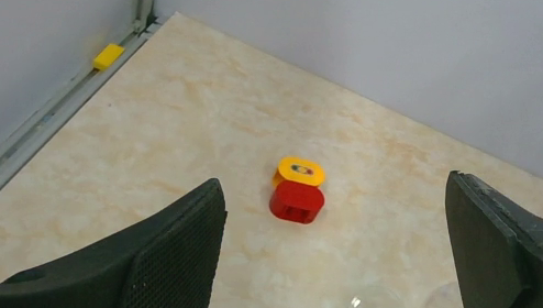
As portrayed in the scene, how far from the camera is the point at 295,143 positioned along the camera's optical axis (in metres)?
0.689

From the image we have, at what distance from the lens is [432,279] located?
603 millimetres

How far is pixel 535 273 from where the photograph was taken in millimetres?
78

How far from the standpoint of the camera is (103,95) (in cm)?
64.9

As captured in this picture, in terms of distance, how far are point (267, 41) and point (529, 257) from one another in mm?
743

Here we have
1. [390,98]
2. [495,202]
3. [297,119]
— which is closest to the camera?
[495,202]

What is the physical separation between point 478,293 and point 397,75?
0.691 metres

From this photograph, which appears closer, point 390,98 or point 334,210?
point 334,210

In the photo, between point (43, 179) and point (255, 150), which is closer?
point (43, 179)

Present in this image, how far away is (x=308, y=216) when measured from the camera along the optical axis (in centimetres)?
59.3

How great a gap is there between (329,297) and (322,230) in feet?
0.290

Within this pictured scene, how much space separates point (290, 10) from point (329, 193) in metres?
0.298

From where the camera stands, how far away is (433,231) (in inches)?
25.84

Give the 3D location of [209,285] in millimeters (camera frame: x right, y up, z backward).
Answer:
(-16, -35, -135)

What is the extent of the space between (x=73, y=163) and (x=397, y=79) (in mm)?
490

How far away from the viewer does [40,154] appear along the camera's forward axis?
56.8 cm

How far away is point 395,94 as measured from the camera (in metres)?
0.788

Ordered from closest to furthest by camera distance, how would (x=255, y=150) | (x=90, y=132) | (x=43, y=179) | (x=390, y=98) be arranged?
(x=43, y=179) → (x=90, y=132) → (x=255, y=150) → (x=390, y=98)

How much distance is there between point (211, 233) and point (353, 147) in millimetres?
602

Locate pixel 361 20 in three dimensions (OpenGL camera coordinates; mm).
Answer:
(140, 208, -717)

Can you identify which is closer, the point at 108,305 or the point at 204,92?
the point at 108,305

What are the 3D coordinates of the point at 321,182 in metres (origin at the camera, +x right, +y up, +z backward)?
(0.066, -0.036, -0.614)

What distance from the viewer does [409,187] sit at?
700 mm
